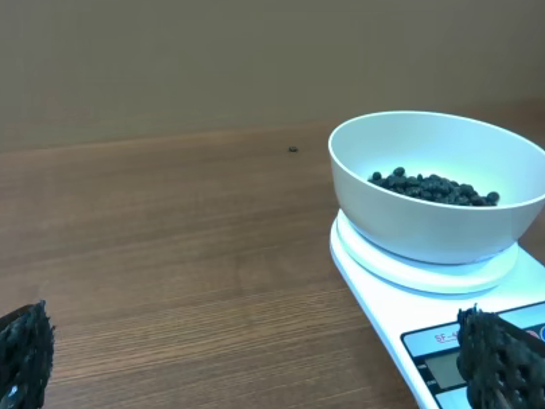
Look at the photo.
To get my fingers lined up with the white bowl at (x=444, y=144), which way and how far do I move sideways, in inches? right by 6.5 in
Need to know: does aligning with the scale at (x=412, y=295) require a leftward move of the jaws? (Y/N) N
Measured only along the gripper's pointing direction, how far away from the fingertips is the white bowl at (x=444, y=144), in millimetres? 301 mm
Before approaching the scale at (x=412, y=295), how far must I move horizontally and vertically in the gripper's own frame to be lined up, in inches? right by 4.1 in, down by 5.4 in
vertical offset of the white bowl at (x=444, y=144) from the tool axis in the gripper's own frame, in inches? down by 3.0 in
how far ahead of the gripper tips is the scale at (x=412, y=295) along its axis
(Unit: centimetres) 16.8 cm
